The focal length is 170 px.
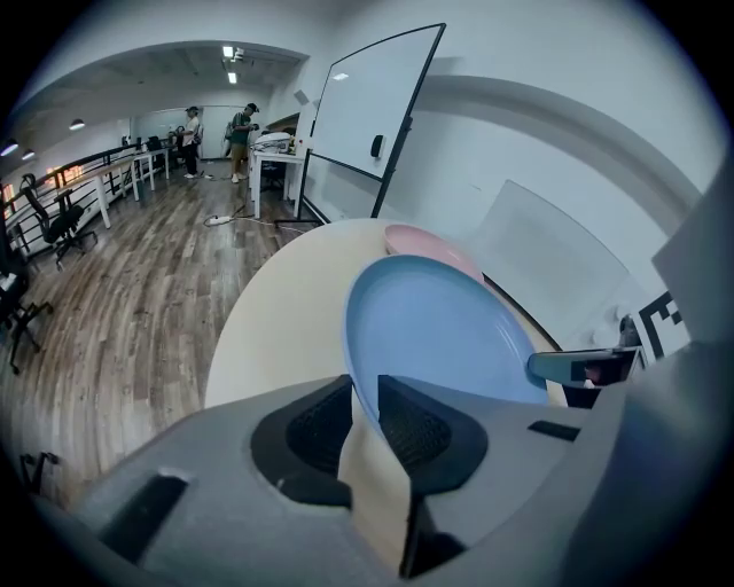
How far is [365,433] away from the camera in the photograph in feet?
0.402

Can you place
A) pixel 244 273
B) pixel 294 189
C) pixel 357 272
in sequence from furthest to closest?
pixel 294 189, pixel 244 273, pixel 357 272

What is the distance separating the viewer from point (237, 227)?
151.1cm

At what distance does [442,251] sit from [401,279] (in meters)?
0.307

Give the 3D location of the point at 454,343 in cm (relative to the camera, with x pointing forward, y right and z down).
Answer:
(18.5, 10.3, 6.1)

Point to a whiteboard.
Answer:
[367, 114]

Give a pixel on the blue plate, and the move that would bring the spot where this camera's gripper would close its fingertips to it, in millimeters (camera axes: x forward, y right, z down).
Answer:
(440, 327), offset (80, 78, -11)

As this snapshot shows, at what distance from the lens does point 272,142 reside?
1.406 meters

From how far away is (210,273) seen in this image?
1.021 m

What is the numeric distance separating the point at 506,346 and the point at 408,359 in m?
0.142

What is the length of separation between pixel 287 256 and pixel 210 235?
180.3cm

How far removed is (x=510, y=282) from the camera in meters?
0.366

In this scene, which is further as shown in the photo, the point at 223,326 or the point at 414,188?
the point at 414,188

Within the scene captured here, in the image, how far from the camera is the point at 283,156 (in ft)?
4.837

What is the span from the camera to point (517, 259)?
34.2cm

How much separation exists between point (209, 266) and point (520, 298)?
69.27 inches

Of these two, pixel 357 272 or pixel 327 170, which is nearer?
pixel 357 272

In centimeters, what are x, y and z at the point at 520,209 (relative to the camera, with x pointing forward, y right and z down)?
(30.9, 36.3, -19.4)

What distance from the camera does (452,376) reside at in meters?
0.162
